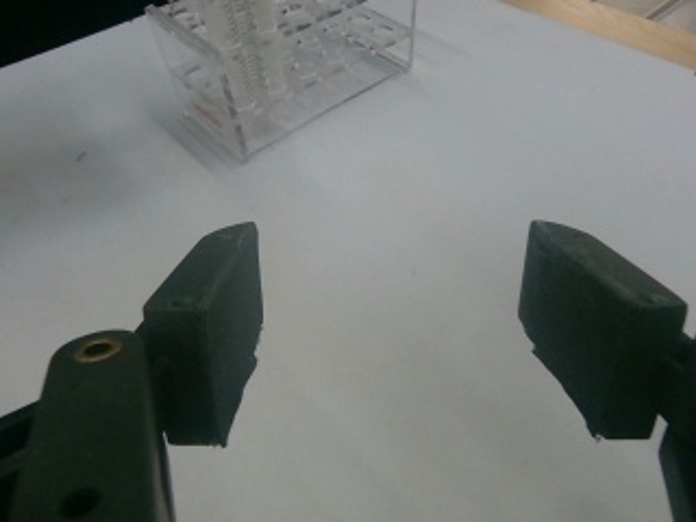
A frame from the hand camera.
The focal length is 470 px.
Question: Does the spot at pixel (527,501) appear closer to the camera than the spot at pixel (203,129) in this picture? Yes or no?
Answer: Yes

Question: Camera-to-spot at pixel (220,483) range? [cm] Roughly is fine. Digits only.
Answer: 19

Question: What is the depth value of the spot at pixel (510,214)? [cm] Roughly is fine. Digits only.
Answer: 27

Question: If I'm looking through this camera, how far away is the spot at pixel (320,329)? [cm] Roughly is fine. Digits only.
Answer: 23

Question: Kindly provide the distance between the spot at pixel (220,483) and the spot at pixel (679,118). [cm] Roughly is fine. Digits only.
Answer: 35

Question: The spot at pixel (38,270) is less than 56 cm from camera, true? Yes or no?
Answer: Yes

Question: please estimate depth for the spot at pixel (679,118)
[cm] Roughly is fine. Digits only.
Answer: 31

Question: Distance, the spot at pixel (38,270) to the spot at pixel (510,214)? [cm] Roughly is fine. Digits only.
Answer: 26

